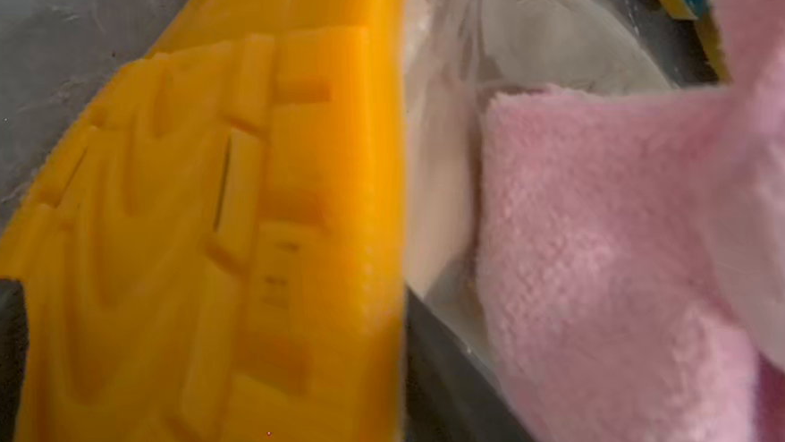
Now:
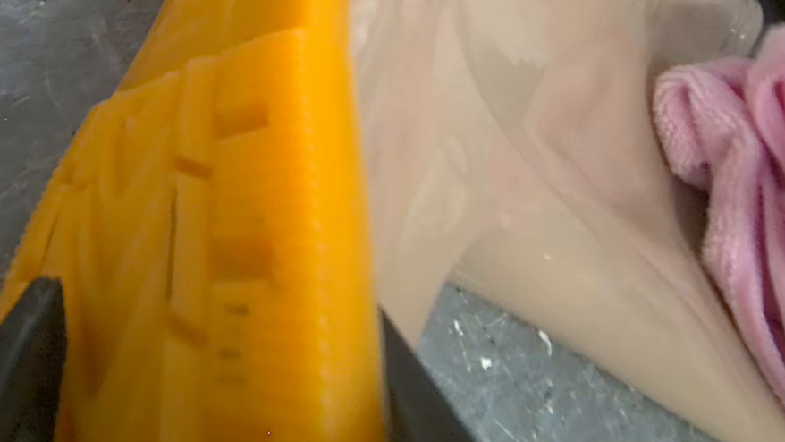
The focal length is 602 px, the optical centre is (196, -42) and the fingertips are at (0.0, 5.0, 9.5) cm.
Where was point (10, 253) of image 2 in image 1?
[40, 169]
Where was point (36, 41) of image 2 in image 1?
out of view
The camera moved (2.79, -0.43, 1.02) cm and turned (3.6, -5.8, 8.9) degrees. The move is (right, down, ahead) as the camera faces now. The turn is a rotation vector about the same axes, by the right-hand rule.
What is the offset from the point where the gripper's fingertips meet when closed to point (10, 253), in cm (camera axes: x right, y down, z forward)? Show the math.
Match in image 1: (40, 169)
Lens distortion: small
With the camera's turn undone = (40, 169) rotated by (-3.6, 5.8, -8.9) degrees = (138, 225)
Parallax in x = 138 − 10 = 128 px
Pixels from centre = 138 − 196 = -58 px
Depth = (focal length × move right − pixels from centre × move ahead) ÷ parallax = (602 × 2.79 − (-58) × 1.02) ÷ 128 = (1679.58 − (-59.16)) ÷ 128 = 1738.74 ÷ 128 = 13.6 cm
Right of the camera ≈ -4.2 cm
Down from the camera ≈ 6.3 cm
From the fingertips = (right, down, depth) − fingertips = (-4.2, 6.3, 13.6) − (0.0, 5.0, 9.5) = (-4.2, 1.3, 4.1) cm
Would closing now pinch that exact spot? no
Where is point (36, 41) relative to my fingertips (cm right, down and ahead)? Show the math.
Match in image 1: out of view, so can't triangulate
Estimated depth ≈ 14.7 cm
Right of the camera = (x − centre x) × depth ÷ focal length = (36 − 196) × 14.7 ÷ 602 = -3.9 cm
Down from the camera = (y − centre y) × depth ÷ focal length = (41 − (-42)) × 14.7 ÷ 602 = 2.0 cm
From the fingertips = (right, down, depth) − fingertips = (-3.9, 2.0, 14.7) − (0.0, 5.0, 9.5) = (-3.9, -3.0, 5.2) cm
Would closing now pinch that exact spot? no
